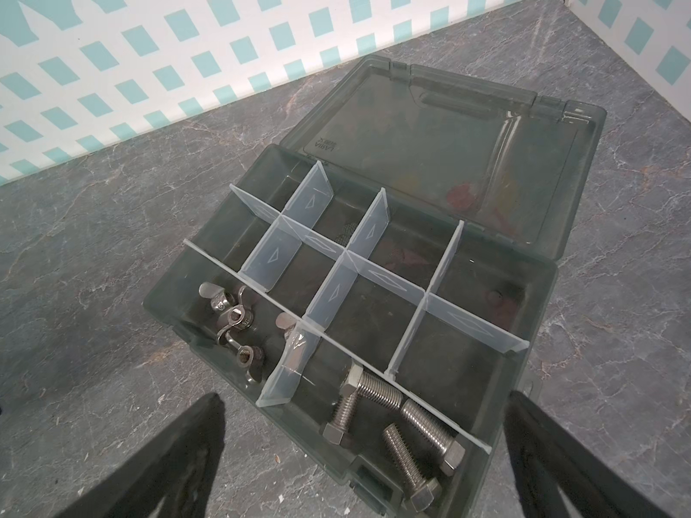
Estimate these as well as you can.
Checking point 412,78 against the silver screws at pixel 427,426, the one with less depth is the silver screws at pixel 427,426.
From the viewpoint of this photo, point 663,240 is 0.236 metres away.
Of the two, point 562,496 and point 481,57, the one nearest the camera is point 562,496.
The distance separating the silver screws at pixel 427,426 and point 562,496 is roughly 0.147 metres.
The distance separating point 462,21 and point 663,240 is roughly 0.370 metres.
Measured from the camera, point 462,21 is 0.404 metres away.
